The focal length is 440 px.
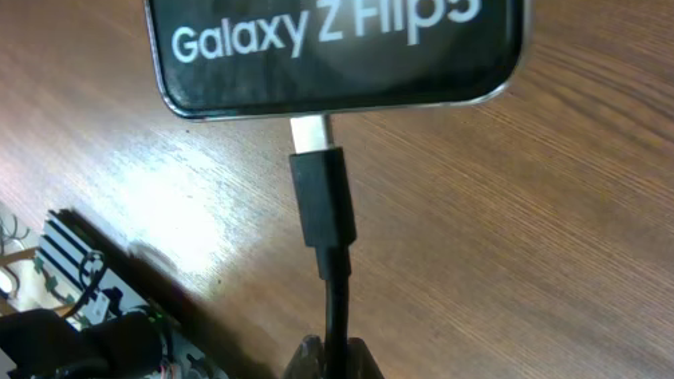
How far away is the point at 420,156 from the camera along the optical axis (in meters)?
0.333

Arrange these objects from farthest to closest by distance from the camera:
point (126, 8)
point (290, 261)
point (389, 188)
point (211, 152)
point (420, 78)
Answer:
point (126, 8)
point (211, 152)
point (290, 261)
point (389, 188)
point (420, 78)

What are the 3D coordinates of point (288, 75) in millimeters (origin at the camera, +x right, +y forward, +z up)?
(-8, 76, 20)

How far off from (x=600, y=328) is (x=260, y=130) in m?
0.305

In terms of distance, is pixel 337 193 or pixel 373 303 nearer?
pixel 337 193

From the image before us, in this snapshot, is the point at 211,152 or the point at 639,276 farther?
the point at 211,152

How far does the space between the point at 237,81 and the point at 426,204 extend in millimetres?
268

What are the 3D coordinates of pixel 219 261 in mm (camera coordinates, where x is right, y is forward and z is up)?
(-114, 420, -70)

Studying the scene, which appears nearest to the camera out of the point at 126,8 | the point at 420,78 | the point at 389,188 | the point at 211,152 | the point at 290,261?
the point at 420,78

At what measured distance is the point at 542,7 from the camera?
29.4cm

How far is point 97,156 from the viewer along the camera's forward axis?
486 millimetres

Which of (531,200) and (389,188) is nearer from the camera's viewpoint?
(531,200)

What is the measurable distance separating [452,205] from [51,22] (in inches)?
19.75

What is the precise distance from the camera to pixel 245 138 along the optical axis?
40.0cm

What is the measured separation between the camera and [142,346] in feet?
1.277

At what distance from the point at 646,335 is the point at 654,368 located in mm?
22

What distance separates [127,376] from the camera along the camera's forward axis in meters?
0.370

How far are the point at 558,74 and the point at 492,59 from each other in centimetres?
26.8

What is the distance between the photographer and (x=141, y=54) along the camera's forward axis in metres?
0.449

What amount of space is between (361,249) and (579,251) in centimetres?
15.9

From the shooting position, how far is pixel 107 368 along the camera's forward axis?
0.353 m

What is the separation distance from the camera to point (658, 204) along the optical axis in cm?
27.0

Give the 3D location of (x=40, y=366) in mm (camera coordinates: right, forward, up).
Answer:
(-207, 300, -124)
